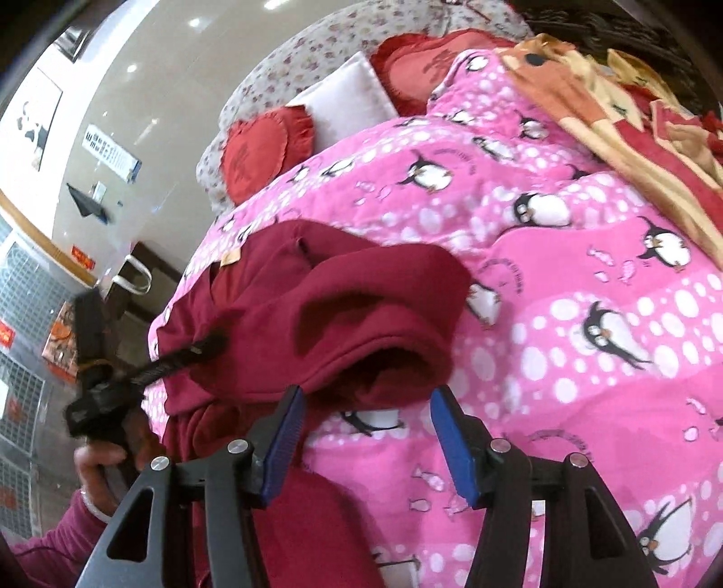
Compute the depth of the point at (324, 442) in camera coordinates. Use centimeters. 19.6 centimeters
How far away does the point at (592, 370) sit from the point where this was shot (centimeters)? 11.1 centimeters
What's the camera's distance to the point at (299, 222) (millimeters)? 257 millimeters
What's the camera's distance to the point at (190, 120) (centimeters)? 87.4 centimeters
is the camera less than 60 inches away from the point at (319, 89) Yep
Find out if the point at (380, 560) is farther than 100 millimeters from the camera Yep
